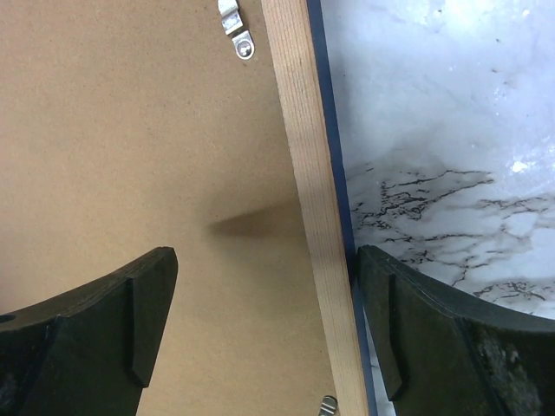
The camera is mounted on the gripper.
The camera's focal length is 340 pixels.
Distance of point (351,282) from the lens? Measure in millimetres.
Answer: 139
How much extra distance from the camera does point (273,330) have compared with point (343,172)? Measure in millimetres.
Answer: 40
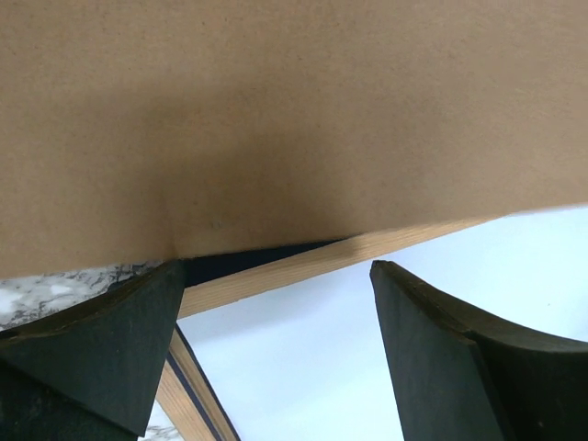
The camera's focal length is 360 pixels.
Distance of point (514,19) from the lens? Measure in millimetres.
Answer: 145
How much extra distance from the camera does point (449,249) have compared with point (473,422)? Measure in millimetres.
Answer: 128
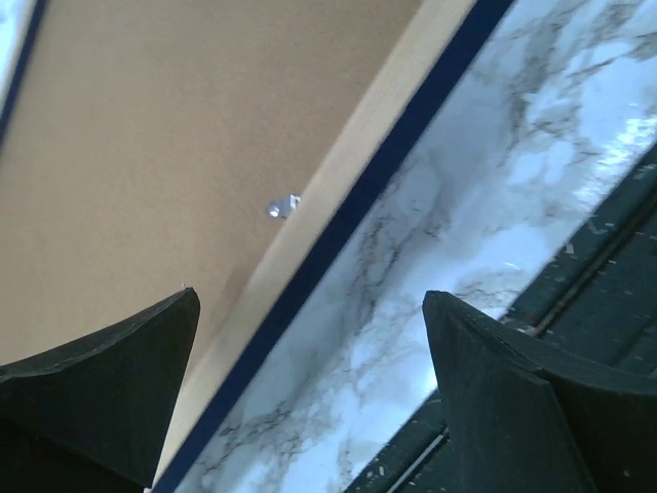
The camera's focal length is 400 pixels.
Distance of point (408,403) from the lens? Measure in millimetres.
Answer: 288
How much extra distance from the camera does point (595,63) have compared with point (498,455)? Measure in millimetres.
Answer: 146
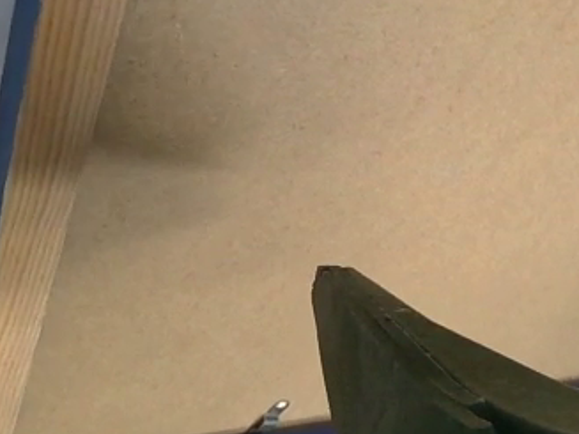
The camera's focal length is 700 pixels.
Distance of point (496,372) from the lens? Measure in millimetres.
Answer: 92
